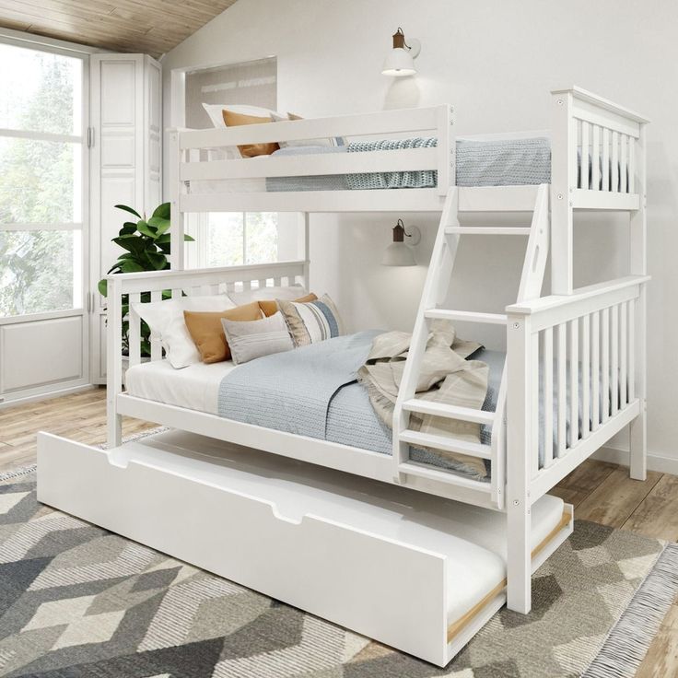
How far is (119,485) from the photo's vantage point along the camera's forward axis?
8.27 ft

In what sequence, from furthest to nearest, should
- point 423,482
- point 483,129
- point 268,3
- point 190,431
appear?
point 268,3 → point 483,129 → point 190,431 → point 423,482

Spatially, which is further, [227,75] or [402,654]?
[227,75]

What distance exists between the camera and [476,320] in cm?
221

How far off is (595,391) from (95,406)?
116 inches

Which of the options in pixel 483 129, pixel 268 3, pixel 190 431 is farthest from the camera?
pixel 268 3

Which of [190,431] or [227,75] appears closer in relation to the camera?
[190,431]

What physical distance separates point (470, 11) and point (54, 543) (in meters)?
3.00

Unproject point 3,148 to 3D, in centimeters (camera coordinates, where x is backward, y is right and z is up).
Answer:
(-427, -193, 109)

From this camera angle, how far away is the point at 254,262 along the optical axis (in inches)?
186

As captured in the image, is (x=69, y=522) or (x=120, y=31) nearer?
(x=69, y=522)

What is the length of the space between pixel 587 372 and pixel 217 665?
4.94 feet

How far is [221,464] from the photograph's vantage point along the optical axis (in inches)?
113

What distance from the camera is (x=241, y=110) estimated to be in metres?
3.46

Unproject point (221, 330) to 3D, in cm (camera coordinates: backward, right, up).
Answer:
(-315, -50, 4)

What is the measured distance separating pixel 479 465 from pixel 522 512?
0.59 ft

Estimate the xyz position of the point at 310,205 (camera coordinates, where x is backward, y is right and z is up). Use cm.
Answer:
(-294, -11, 53)

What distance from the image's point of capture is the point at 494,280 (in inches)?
144

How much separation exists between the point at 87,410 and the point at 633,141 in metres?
3.18

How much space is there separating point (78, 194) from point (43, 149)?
0.34m

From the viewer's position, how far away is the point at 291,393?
103 inches

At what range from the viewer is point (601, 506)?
114 inches

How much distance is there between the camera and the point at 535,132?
10.9 feet
